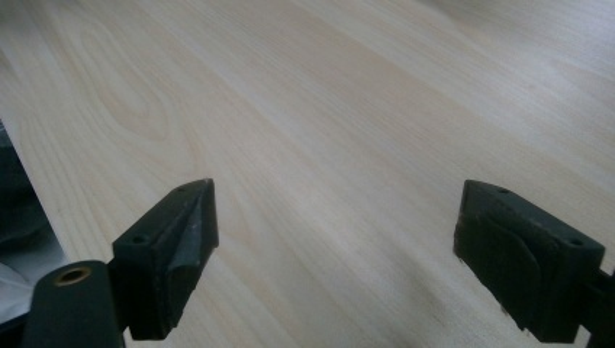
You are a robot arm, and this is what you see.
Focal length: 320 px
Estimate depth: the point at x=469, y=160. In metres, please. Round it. The camera sees the point at x=469, y=160 at a depth of 0.15 meters.
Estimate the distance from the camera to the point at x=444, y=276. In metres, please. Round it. The depth at the point at x=444, y=276 is 0.13 meters.
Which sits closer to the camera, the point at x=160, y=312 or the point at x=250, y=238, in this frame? In this photo, of the point at x=160, y=312 and the point at x=250, y=238, the one closer to the camera is the point at x=160, y=312.
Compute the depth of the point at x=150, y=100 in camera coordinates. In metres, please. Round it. From the viewpoint of this photo, the point at x=150, y=100 is 0.18 meters away.
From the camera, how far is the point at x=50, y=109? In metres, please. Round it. Relative to the camera, the point at x=50, y=109 sits at a depth of 0.18 meters.
